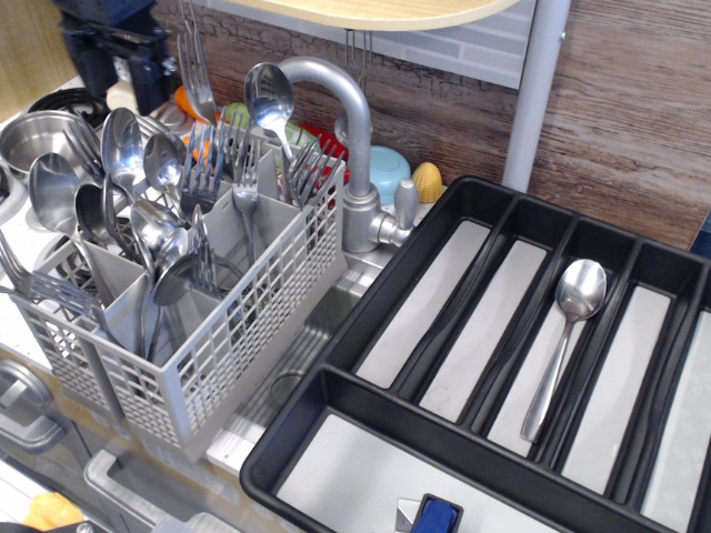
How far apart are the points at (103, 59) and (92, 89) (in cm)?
2.4
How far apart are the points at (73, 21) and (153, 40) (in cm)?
6.8
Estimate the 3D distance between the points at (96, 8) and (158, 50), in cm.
4.8
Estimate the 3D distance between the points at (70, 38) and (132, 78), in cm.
5.7
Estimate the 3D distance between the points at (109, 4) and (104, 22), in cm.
1.4
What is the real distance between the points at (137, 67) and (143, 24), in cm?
2.8
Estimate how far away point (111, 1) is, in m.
0.446
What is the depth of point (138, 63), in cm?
45.8
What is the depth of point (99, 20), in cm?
45.6
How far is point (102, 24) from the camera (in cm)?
45.5
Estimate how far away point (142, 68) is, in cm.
46.0
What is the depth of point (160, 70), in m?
0.465
